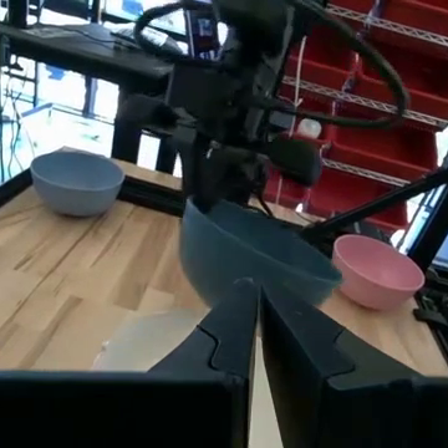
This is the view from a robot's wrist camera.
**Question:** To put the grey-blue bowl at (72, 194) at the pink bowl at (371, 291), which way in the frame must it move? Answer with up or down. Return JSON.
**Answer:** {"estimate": "down"}

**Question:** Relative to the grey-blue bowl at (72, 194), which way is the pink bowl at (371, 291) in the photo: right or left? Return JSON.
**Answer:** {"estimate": "right"}

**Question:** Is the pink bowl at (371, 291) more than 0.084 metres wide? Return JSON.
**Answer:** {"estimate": true}

